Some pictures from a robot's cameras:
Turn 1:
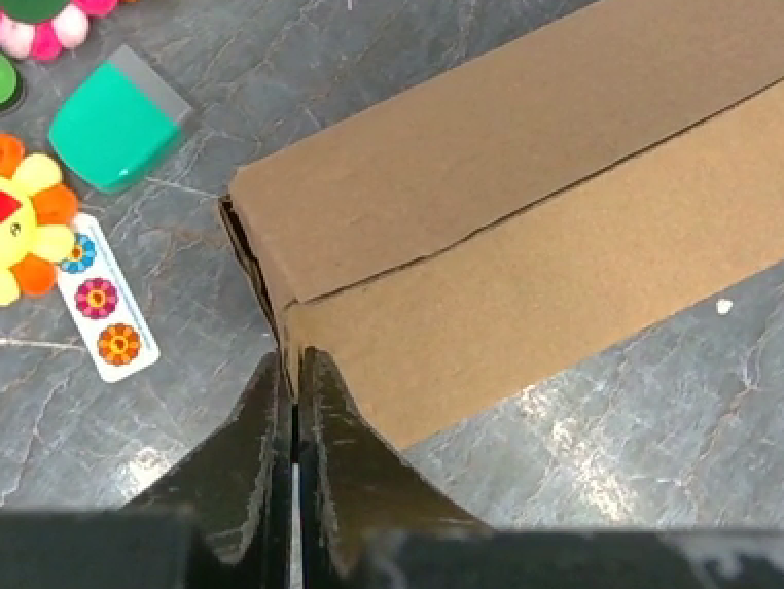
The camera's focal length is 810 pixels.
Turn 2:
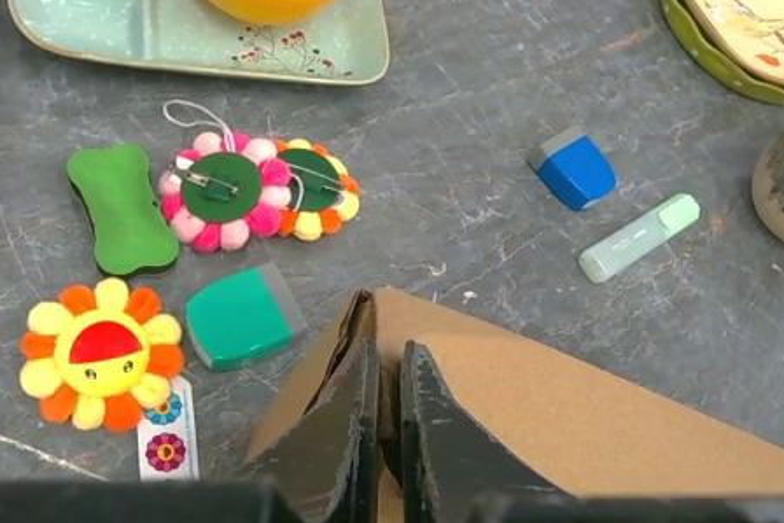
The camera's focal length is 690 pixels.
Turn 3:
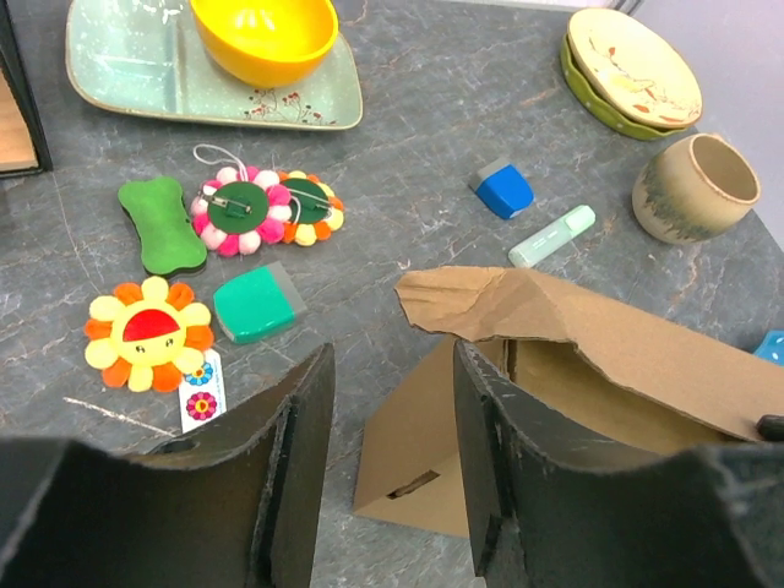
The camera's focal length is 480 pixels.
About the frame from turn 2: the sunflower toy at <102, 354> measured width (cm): 7
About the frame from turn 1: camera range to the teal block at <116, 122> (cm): 33
